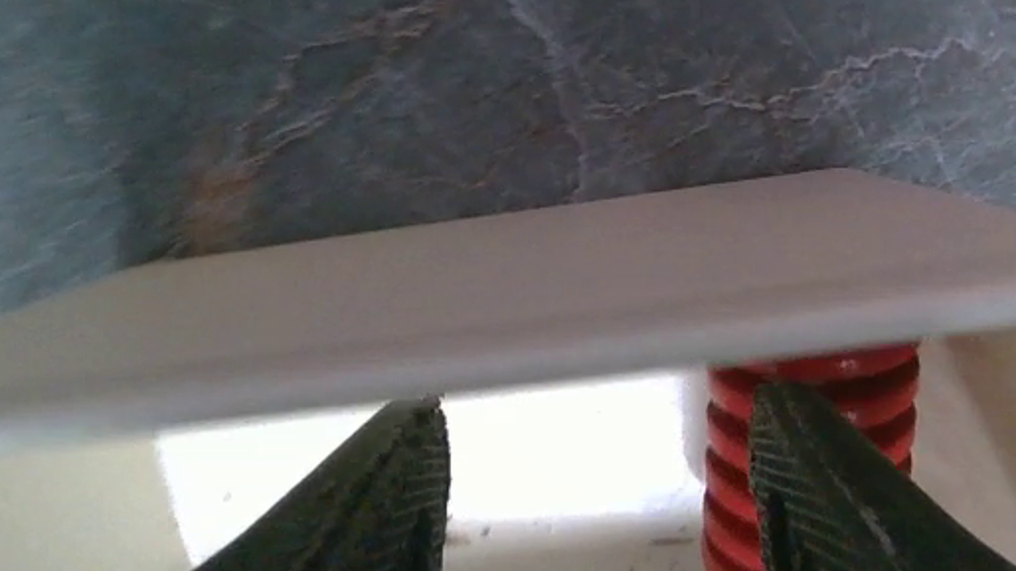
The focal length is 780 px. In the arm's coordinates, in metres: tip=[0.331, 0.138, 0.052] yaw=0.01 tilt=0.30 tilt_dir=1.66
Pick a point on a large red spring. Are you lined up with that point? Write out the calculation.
Large red spring: at (870, 386)
Going straight down, the gripper lands at: (580, 332)
Offset right in the picture: about 0.041 m
Offset up in the picture: about 0.001 m
Picture right, in the arm's axes = (cos(yaw), sin(yaw)) = (cos(0.01), sin(0.01)) = (1.000, 0.010)
Picture up, in the arm's axes = (-sin(yaw), cos(yaw)) = (-0.010, 1.000)
Move = offset right * picture right + offset up * picture up = 0.041 * (1.000, 0.010) + 0.001 * (-0.010, 1.000) = (0.041, 0.001) m
Target = tip + move = (0.331, 0.138) + (0.041, 0.001) = (0.372, 0.139) m
Length of the move = sqrt(0.041^2 + 0.001^2) = 0.041 m
Lined up (within 0.02 m)? 0.041 >= 0.02, so no
